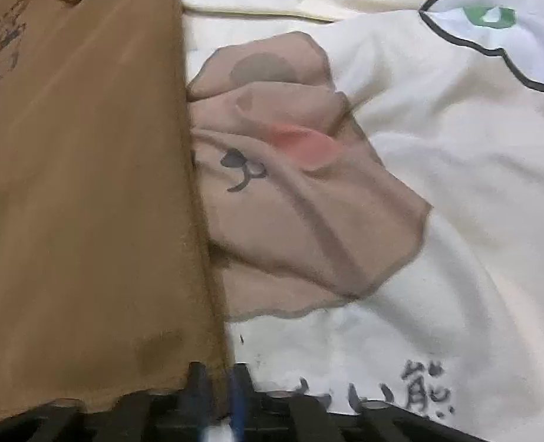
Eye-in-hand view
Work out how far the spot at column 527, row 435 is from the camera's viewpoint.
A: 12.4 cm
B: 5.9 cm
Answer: A
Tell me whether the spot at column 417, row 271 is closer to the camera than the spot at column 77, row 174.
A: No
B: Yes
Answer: B
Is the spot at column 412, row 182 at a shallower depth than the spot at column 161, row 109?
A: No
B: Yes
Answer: B
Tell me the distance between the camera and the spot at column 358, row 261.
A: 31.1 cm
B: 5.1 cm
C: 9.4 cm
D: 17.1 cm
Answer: D
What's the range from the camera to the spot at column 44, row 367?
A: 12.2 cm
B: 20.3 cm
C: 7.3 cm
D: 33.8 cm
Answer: B
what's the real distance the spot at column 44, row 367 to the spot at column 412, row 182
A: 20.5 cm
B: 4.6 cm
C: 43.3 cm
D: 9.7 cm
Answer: A
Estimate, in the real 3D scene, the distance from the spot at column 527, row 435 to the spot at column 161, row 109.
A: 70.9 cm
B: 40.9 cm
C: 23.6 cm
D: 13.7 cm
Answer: C
